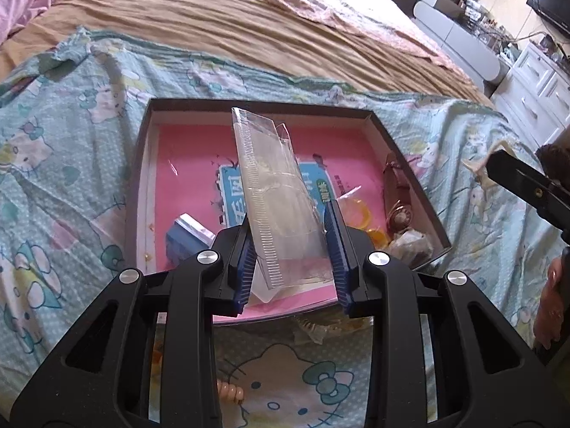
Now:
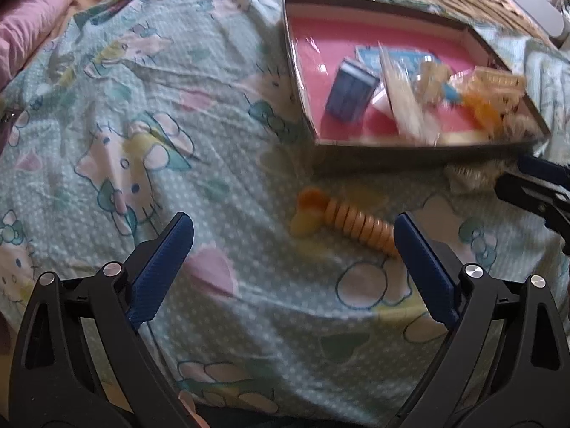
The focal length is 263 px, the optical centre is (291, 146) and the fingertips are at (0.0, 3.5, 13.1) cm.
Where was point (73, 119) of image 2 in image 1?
out of view
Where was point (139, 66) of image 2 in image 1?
[25, 179]
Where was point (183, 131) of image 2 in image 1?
[53, 270]
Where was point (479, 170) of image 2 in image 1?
[326, 324]
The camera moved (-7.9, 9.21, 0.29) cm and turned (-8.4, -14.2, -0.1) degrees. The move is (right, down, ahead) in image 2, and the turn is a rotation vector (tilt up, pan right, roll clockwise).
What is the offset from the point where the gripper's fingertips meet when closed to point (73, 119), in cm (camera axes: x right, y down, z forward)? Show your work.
Same point in image 1: out of view, so can't triangulate
Depth ≈ 18.5 cm
Right of the camera ≈ -20.8 cm
Down from the camera ≈ -2.6 cm
From the fingertips = (right, down, depth) - fingertips = (-20.8, -2.6, 18.5) - (0.0, 3.5, 13.1) = (-20.8, -6.1, 5.4) cm
Between the fingers? no
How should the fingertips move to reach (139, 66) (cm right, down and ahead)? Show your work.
Same point in image 1: (25, 179)
Lens distortion: too large to triangulate
Depth ≈ 23.8 cm
Right of the camera ≈ -16.2 cm
Down from the camera ≈ -8.6 cm
From the fingertips = (right, down, depth) - fingertips = (-16.2, -8.6, 23.8) - (0.0, 3.5, 13.1) = (-16.2, -12.1, 10.7) cm
Between the fingers? no
